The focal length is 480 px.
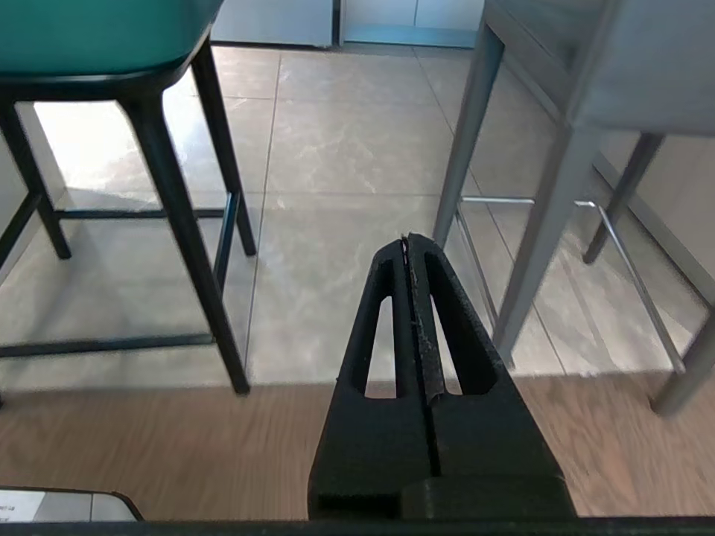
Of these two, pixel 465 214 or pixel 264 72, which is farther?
pixel 264 72

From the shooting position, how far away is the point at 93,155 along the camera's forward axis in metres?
1.412

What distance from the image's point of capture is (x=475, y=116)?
914 mm

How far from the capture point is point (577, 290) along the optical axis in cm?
112.7

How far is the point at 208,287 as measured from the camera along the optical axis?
0.718m

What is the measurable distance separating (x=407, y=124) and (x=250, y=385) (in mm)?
1162

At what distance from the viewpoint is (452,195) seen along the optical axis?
1036 mm

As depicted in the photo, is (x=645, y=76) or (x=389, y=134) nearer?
(x=645, y=76)

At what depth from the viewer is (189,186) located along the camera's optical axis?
1336 millimetres

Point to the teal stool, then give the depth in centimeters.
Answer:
[37,33], 43.0 centimeters

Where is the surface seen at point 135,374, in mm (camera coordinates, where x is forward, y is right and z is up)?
(885, -405, -194)

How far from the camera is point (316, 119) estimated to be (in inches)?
66.49

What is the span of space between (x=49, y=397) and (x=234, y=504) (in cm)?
38.8

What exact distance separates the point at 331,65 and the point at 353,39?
0.299m

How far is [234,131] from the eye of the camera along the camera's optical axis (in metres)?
1.588

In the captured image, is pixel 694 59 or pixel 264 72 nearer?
pixel 694 59

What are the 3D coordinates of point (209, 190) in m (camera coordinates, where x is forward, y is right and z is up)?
(1.329, -0.406, 0.212)

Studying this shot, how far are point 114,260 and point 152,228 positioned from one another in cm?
13.3
